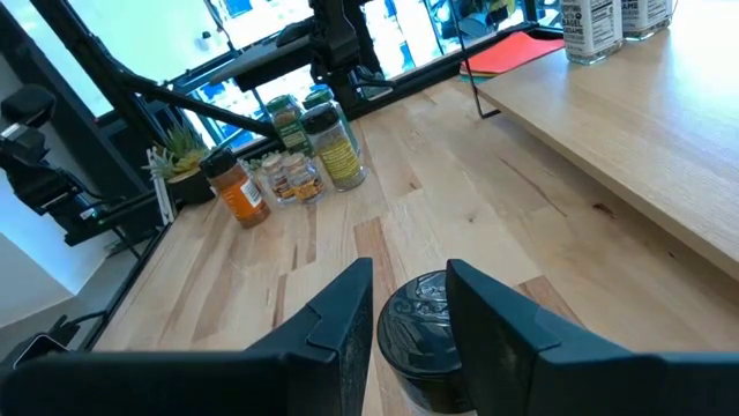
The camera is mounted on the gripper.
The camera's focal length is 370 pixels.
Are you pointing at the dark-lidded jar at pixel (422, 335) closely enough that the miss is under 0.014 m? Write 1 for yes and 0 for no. 0
